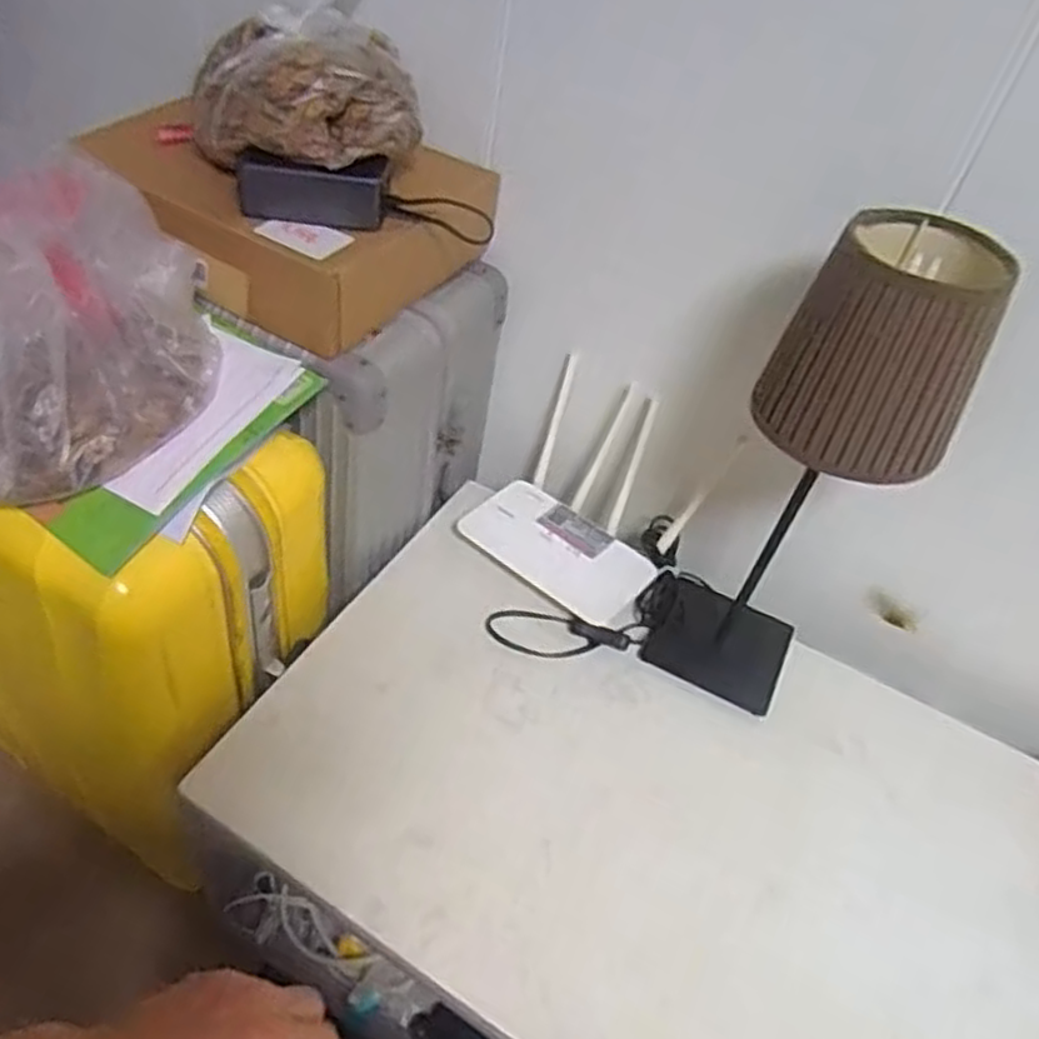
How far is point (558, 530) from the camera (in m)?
0.864
